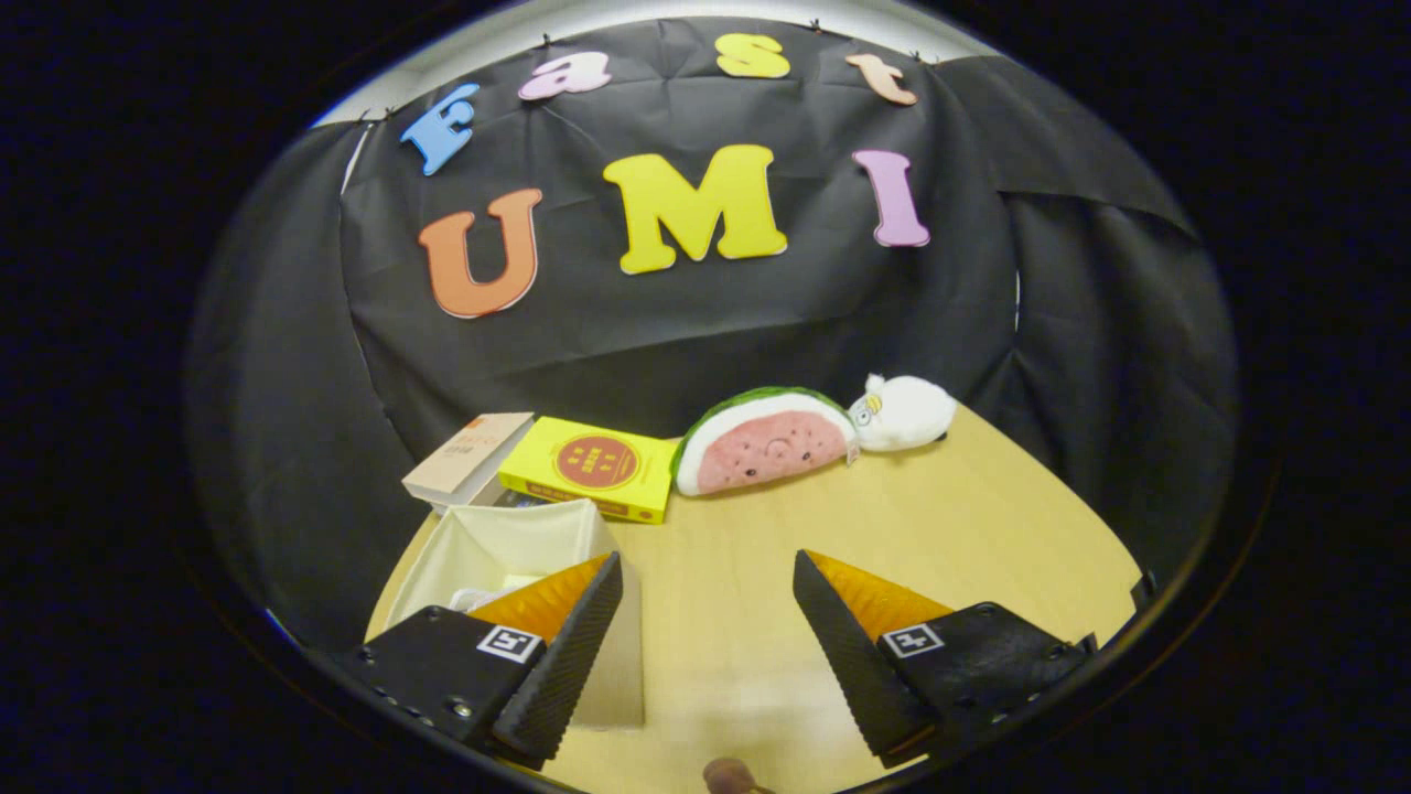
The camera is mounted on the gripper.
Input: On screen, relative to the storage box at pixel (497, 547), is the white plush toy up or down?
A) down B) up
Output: B)
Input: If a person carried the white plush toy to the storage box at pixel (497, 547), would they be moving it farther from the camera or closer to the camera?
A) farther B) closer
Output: B)
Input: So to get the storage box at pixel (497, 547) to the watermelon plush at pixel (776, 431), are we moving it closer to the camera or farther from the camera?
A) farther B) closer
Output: A)
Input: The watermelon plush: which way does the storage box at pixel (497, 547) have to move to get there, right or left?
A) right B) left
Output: A)
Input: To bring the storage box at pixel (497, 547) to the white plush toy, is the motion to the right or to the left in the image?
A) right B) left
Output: A)
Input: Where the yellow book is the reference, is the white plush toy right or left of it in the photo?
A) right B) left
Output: A)
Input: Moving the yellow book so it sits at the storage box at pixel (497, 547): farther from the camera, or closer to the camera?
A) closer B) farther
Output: A)
